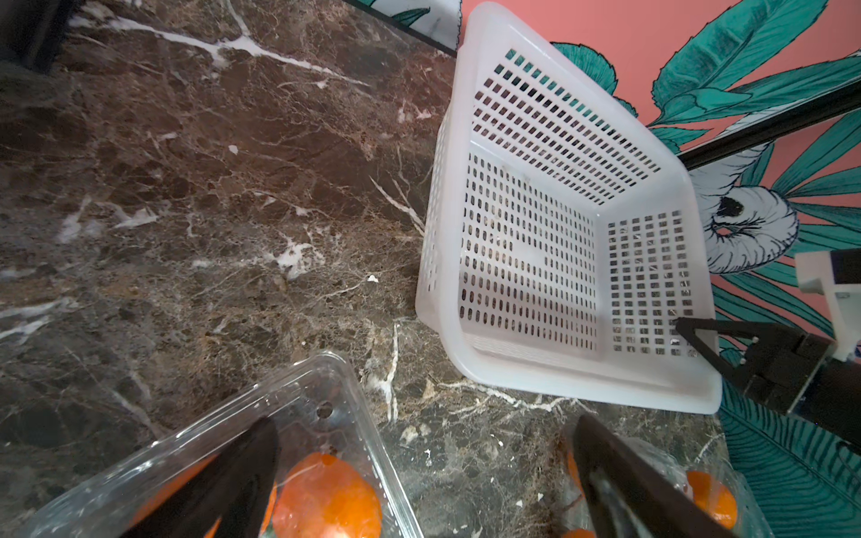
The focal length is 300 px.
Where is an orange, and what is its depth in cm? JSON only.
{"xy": [327, 505], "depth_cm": 15.6}
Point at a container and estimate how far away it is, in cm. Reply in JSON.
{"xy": [312, 400], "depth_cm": 21.3}
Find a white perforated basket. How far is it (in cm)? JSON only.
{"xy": [563, 253], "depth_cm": 38.8}
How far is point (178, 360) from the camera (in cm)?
18.2
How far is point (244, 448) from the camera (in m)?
0.08
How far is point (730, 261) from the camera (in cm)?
57.9
